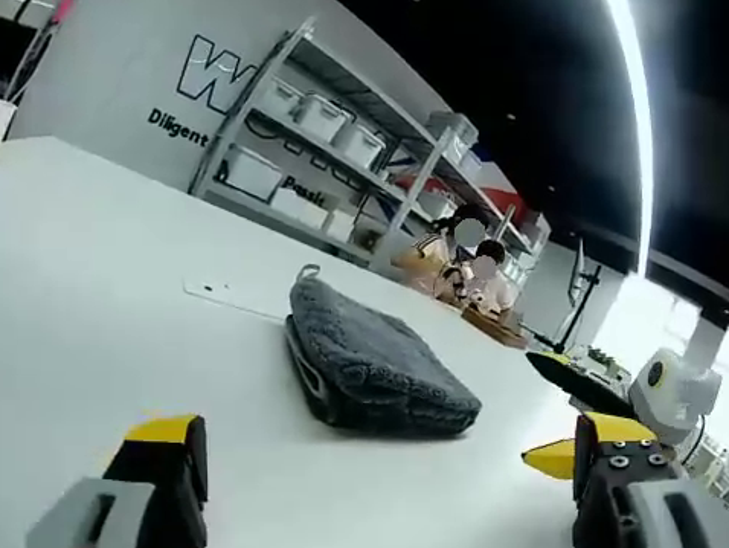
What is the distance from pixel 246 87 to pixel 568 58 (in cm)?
254.2

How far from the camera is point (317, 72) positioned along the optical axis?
7.226 ft

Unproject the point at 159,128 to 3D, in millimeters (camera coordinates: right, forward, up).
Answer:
(-1539, 1858, 1064)

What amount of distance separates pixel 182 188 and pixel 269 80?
104.8cm

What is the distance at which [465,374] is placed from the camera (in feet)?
1.80

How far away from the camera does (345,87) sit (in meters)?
2.29

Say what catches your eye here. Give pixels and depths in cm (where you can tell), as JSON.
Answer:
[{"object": "dark grey folded terry towel", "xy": [374, 362], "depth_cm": 24.1}, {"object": "big white table", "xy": [31, 263]}]

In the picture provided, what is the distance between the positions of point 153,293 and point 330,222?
2434 mm

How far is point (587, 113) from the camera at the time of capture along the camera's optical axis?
2178 millimetres

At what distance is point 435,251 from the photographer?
165.0 centimetres

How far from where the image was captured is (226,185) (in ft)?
6.48

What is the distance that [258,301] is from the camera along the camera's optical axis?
0.39 metres

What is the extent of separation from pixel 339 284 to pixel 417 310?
0.31 meters

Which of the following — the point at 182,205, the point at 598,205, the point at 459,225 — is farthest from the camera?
the point at 598,205

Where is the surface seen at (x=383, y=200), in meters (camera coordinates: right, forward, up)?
(0.189, 3.232, 0.747)

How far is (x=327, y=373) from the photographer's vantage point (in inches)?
9.03

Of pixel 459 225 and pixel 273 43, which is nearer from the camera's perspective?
pixel 459 225

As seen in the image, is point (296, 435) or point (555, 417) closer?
point (296, 435)
